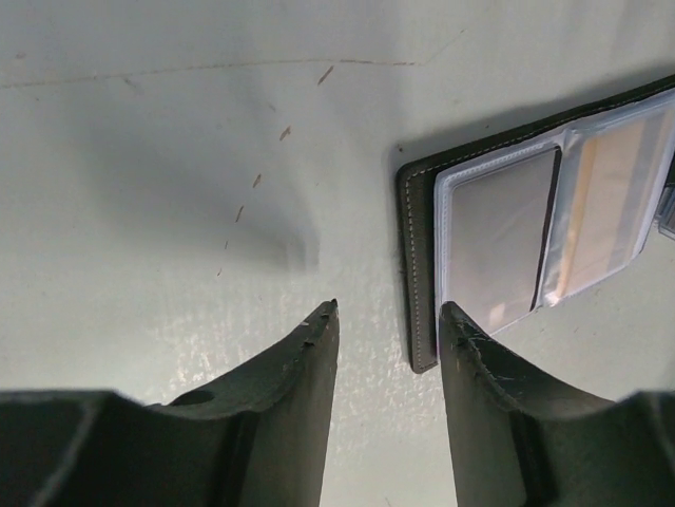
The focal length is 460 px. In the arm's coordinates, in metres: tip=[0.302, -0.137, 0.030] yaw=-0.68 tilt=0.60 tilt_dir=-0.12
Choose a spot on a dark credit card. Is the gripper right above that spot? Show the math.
Dark credit card: at (496, 235)
Spot straight below the gripper: (356, 277)
Offset right in the image ≈ 0.058 m
Offset up in the image ≈ 0.005 m
Image right, in the arm's axes = (cos(yaw), sin(yaw)) = (cos(-0.68), sin(-0.68)) = (0.778, -0.629)
Image up, in the arm's axes = (-sin(yaw), cos(yaw)) = (0.629, 0.778)
Move = offset right * image right + offset up * image up = 0.058 * (0.778, -0.629) + 0.005 * (0.629, 0.778) = (0.048, -0.033) m
Goal = tip + move = (0.302, -0.137) + (0.048, -0.033) = (0.350, -0.170) m
Distance to move = sqrt(0.048^2 + (-0.033)^2) = 0.058 m
Lined up (within 0.02 m)? 0.058 >= 0.02, so no
